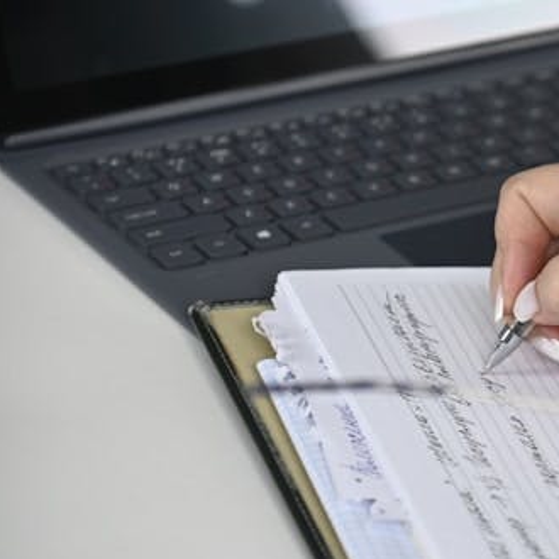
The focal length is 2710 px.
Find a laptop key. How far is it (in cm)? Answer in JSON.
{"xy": [182, 229], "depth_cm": 96.3}
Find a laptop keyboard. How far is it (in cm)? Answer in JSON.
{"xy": [373, 158], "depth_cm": 102.5}
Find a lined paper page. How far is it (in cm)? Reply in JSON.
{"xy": [539, 514], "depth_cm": 82.2}
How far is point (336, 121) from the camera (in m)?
1.045
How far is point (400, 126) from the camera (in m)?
1.049
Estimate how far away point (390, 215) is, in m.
0.990
